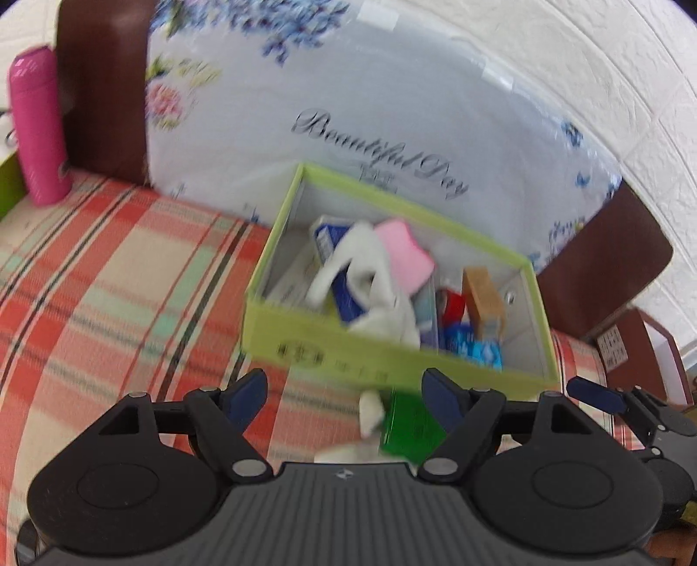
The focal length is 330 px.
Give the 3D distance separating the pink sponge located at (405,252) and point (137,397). 252 mm
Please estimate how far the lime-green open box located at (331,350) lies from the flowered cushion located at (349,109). 192 mm
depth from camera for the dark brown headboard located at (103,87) 210 mm
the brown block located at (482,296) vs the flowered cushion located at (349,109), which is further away the brown block
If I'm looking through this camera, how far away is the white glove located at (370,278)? 240 mm
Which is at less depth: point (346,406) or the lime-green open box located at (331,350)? the lime-green open box located at (331,350)
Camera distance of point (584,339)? 440 mm
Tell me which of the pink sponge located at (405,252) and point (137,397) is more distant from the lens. the pink sponge located at (405,252)
